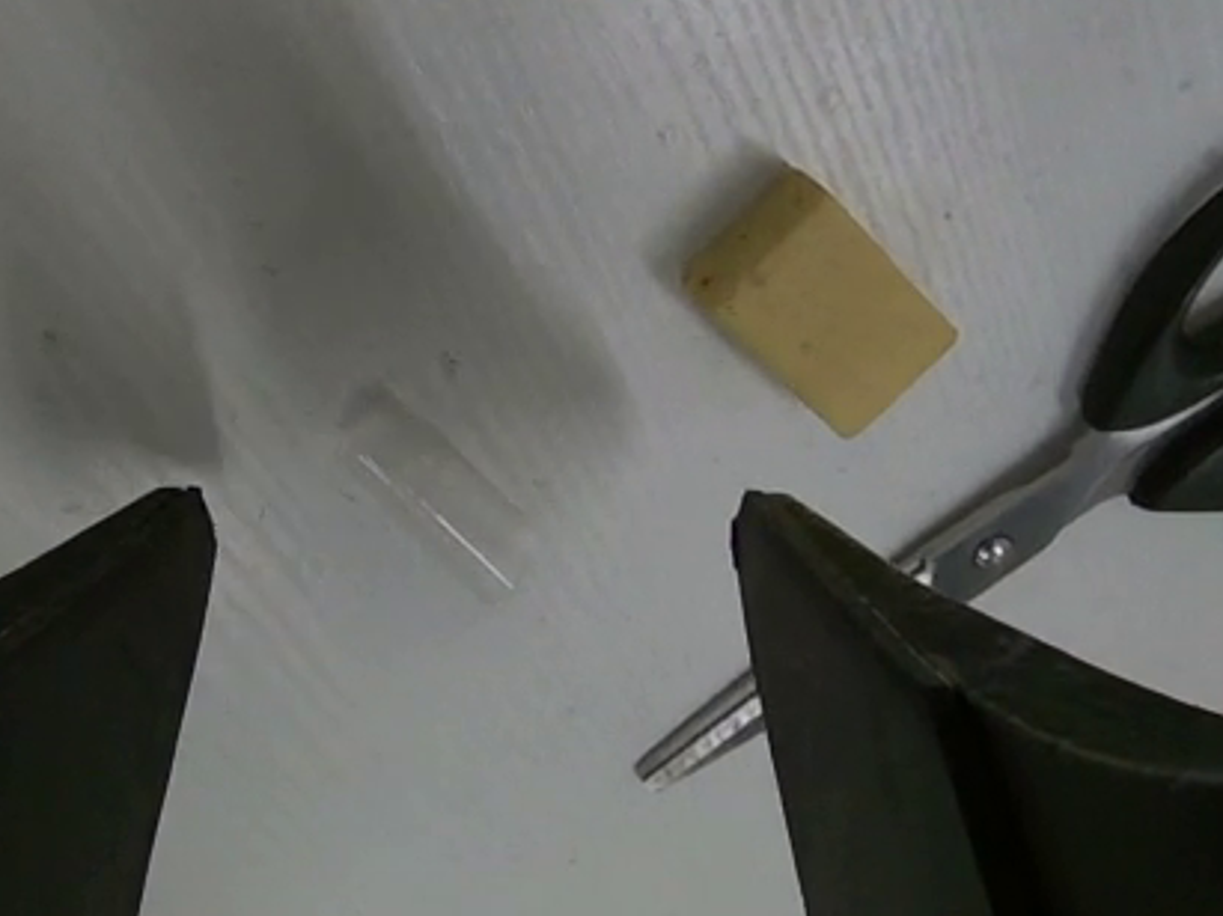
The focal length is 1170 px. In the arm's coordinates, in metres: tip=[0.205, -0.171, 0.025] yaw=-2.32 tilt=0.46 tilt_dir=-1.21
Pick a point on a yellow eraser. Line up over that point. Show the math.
Yellow eraser: at (795, 284)
Spot straight below the gripper: (451, 444)
Gap right in the image ≈ 0.043 m
Gap up in the image ≈ 0.025 m
Image right, in the arm's axes = (cos(yaw), sin(yaw)) = (cos(-2.32), sin(-2.32)) = (-0.681, -0.732)
Image up, in the arm's axes = (-sin(yaw), cos(yaw)) = (0.732, -0.681)
Move = gap right × image right + gap up × image up = 0.043 × (-0.681, -0.732) + 0.025 × (0.732, -0.681) = (-0.011, -0.049) m
New position = tip + move = (0.205, -0.171) + (-0.011, -0.049) = (0.194, -0.220) m
Length of the move = √((-0.011)² + (-0.049)²) = 0.050 m
Already lined up (within 0.02 m)? 0.050 ≥ 0.02, so no
